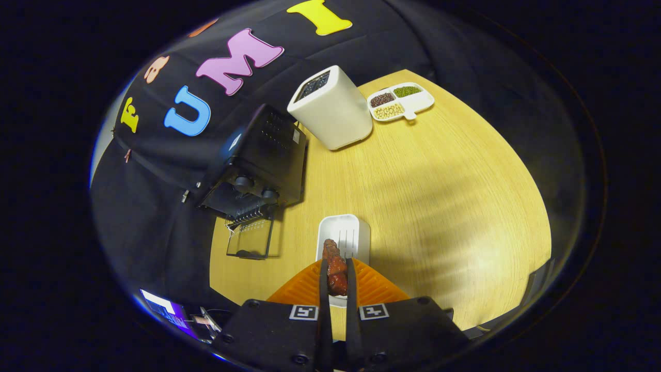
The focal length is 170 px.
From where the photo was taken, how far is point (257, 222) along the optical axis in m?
0.465

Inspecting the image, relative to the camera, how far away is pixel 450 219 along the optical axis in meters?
0.198

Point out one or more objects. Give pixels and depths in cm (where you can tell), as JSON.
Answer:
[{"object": "black toaster oven", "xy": [261, 163], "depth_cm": 29.6}, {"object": "white rectangular tray", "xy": [356, 232]}, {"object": "tall white box-shaped appliance", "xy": [333, 108], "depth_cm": 28.0}, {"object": "wooden table", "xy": [438, 196], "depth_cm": 22.1}, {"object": "white divided dish", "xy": [400, 101], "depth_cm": 32.0}]

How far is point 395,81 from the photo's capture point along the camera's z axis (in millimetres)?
385

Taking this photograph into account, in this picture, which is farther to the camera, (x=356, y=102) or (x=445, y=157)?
(x=356, y=102)

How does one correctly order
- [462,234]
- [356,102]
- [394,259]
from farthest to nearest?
[356,102]
[394,259]
[462,234]

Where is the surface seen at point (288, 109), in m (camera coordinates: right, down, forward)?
(-0.097, -0.196, 0.296)

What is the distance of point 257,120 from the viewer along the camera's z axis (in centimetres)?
32.3

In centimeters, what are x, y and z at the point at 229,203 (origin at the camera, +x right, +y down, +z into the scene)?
(-36.5, 4.1, 49.9)

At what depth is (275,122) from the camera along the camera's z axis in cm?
37.6

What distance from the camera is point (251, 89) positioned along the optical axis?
52.9 centimetres

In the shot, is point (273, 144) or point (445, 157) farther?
point (273, 144)

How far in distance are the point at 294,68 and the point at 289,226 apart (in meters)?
0.671

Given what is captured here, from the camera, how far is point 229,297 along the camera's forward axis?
17.64 inches

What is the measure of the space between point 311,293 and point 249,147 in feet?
0.985

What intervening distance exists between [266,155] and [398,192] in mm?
264

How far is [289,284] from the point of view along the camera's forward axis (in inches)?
3.78

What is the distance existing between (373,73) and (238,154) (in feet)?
1.998
